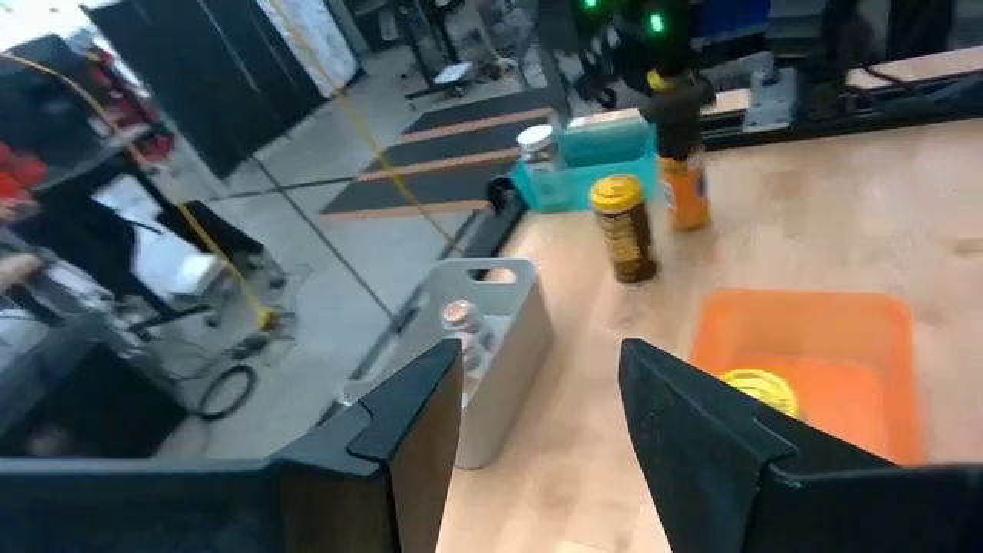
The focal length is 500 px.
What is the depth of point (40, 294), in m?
2.116
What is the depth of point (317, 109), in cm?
565.1
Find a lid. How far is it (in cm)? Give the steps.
Location: (616, 191)
Endpoints: (592, 193), (642, 193)
Span in pixels = 642 − 592 = 50 px
True span ≈ 4.7 cm
Depth = focal length × true span ÷ span in pixels = 500 × 4.7 ÷ 50 = 47.0 cm
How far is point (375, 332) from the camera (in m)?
2.125
